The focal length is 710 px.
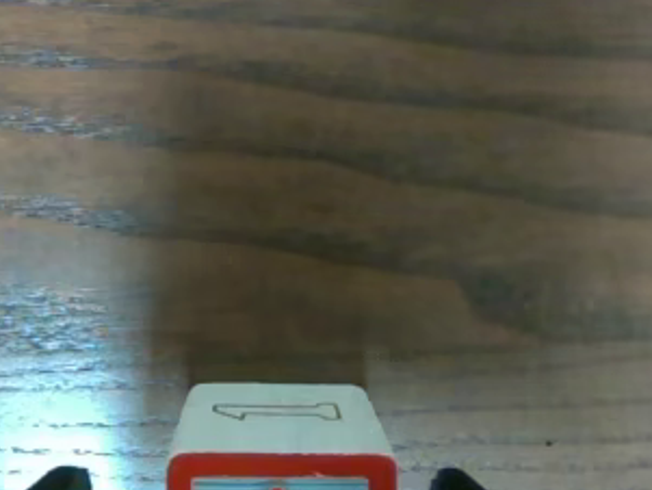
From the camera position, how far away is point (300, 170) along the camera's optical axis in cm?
11.5

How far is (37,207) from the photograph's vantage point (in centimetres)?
11.1

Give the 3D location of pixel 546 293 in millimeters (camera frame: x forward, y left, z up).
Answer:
(121, -36, -8)

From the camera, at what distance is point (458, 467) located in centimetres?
12.3

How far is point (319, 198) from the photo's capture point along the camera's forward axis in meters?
0.12

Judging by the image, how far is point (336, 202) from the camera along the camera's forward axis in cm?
11.6

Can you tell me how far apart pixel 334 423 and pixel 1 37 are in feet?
0.26

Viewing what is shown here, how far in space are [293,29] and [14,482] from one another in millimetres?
89

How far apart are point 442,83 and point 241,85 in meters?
0.03

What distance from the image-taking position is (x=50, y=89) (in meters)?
0.11

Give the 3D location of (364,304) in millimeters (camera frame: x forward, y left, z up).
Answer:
(118, -6, -10)

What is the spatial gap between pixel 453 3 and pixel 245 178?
43mm

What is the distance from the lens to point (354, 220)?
117 millimetres

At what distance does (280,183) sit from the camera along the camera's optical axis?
0.12 metres

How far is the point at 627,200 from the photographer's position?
0.12 m

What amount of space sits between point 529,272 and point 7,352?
88mm

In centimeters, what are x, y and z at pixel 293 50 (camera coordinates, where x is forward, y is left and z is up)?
(11.3, 0.5, 3.1)

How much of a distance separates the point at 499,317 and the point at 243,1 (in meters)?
0.07
